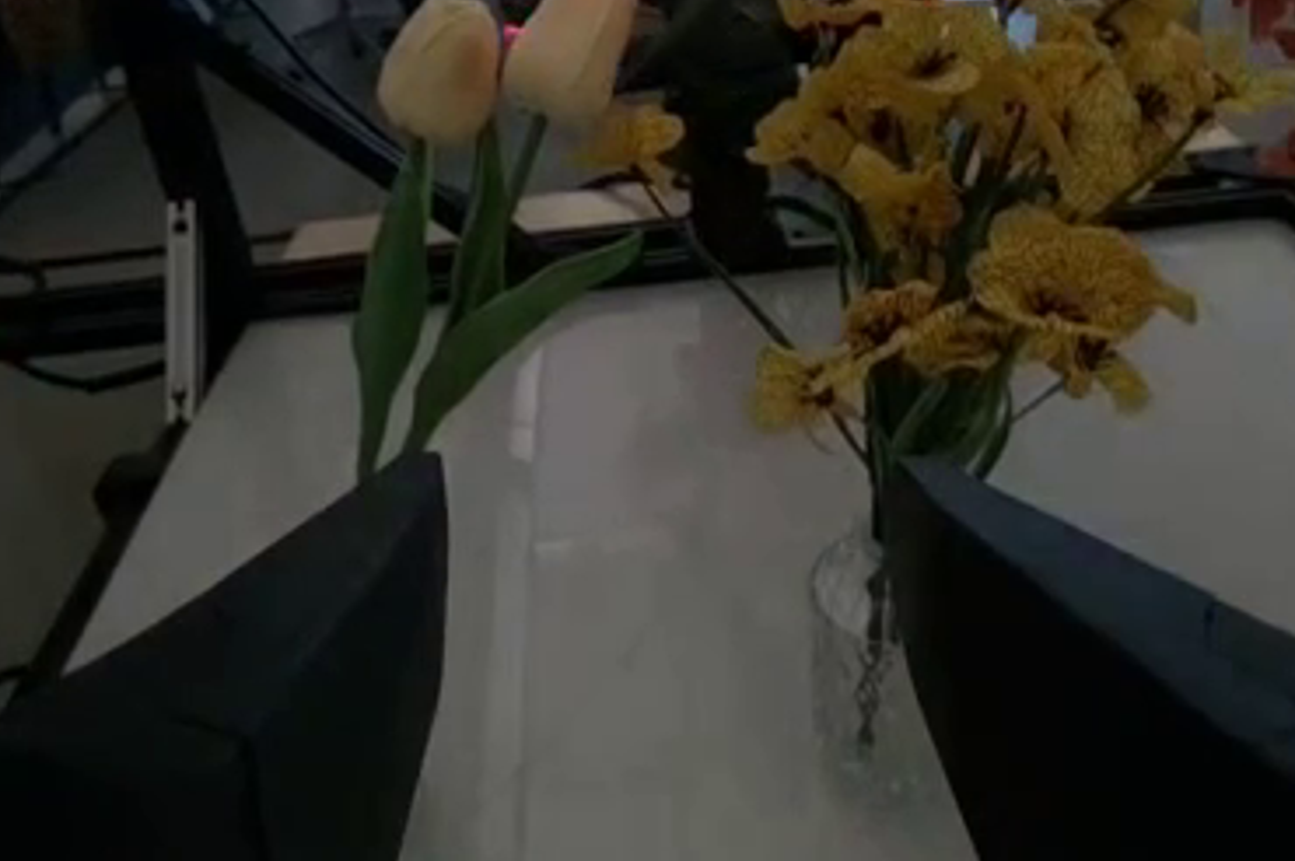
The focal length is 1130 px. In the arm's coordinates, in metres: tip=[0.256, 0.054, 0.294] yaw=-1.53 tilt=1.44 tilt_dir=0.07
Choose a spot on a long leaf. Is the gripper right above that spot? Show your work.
Long leaf: pixel (393, 313)
Where the gripper would land: below the image
Offset right in the image ≈ -0.076 m
Offset up in the image ≈ 0.197 m
Image right, in the arm's axes = (cos(yaw), sin(yaw)) = (cos(-1.53), sin(-1.53)) = (0.041, -0.999)
Image up, in the arm's axes = (-sin(yaw), cos(yaw)) = (0.999, 0.041)
Move = offset right · image right + offset up · image up = -0.076 · (0.041, -0.999) + 0.197 · (0.999, 0.041) = (0.194, 0.084) m
Goal = tip + move = (0.256, 0.054) + (0.194, 0.084) = (0.450, 0.138) m
Distance to move = √(0.194² + 0.084²) = 0.211 m
Lined up (within 0.02 m)? 0.211 ≥ 0.02, so no
